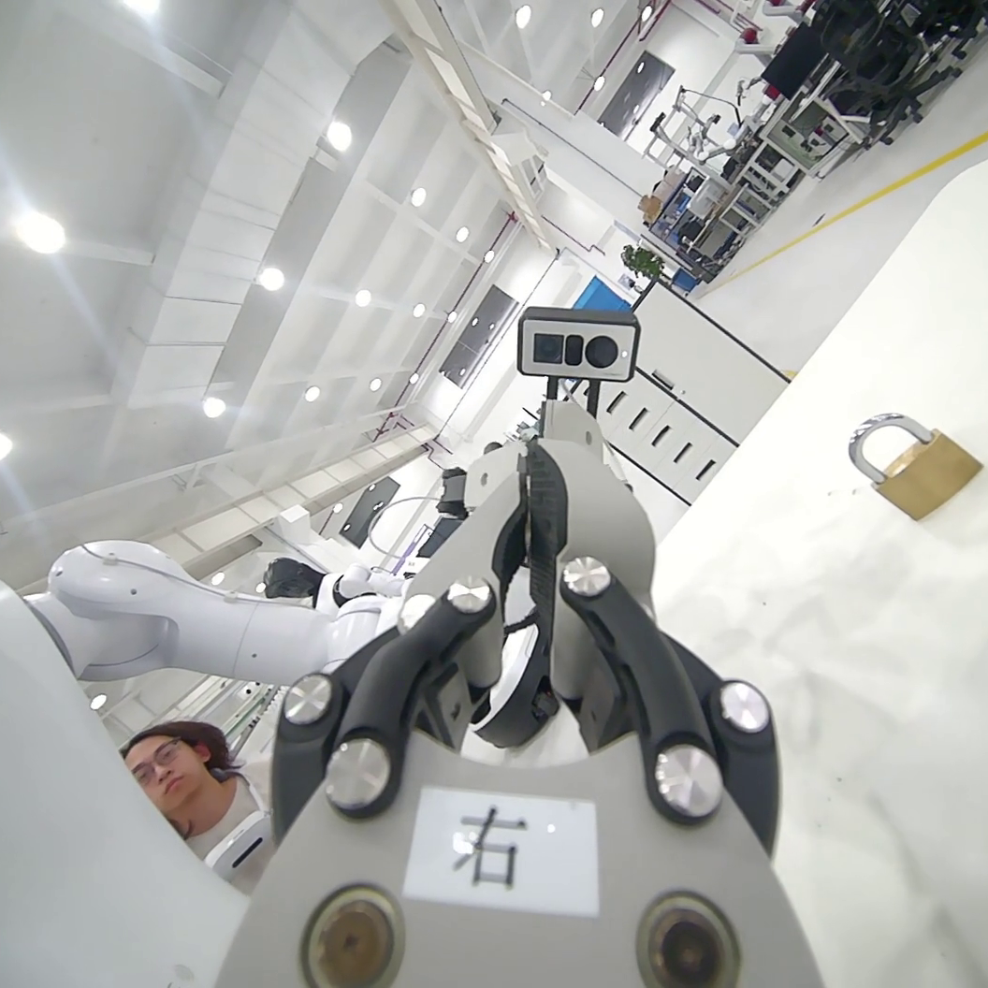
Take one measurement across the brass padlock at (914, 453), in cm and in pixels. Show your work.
Real size ~ 4.3 cm
Edges: (882, 495), (933, 430)
Size in pixels = sqrt((933 - 882)**2 + (495 - 430)**2) = 83 px
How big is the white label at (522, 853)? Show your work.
Real size ~ 2.2 cm
Edges: (411, 843), (597, 860)
Size in pixels = sqrt((597 - 411)**2 + (860 - 843)**2) = 187 px
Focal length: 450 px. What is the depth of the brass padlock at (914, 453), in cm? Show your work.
Distance from the camera = focal length * real size / size in pixels = 450 * 4.3 / 83 = 23.3 cm
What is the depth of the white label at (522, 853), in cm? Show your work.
Distance from the camera = focal length * real size / size in pixels = 450 * 2.2 / 187 = 5.3 cm
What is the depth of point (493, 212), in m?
6.161
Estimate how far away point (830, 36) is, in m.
2.995
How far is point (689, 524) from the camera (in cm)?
53.7
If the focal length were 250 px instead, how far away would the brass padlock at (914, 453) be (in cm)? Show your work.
Distance from the camera = focal length * real size / size in pixels = 250 * 4.3 / 83 = 13.0 cm
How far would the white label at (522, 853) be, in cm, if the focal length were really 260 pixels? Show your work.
Distance from the camera = focal length * real size / size in pixels = 260 * 2.2 / 187 = 3.1 cm
